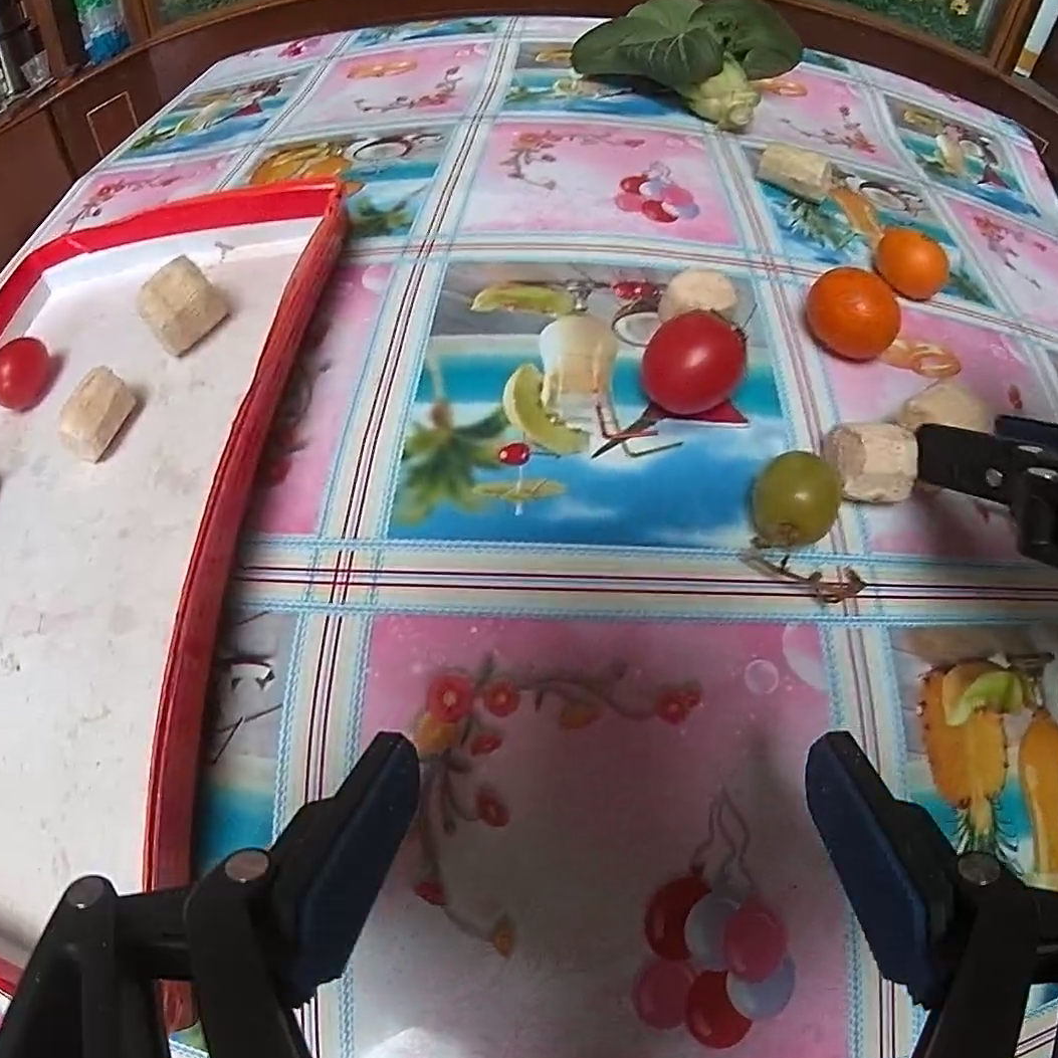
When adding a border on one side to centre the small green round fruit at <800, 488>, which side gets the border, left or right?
Right.

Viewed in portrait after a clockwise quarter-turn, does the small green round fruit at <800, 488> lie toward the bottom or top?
Bottom.

